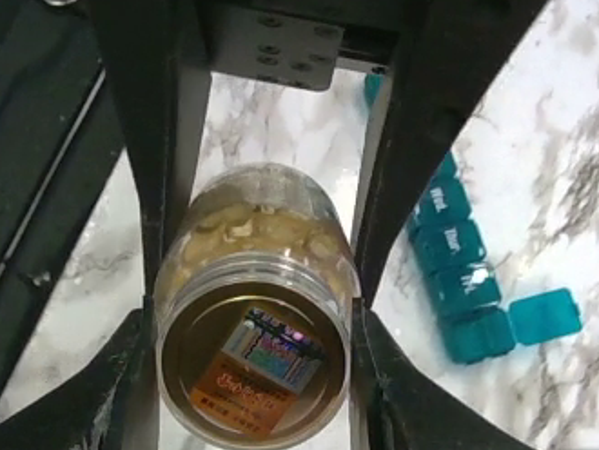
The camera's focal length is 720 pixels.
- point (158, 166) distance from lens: 17.9 cm
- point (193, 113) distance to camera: 19.6 cm
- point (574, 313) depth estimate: 43.0 cm
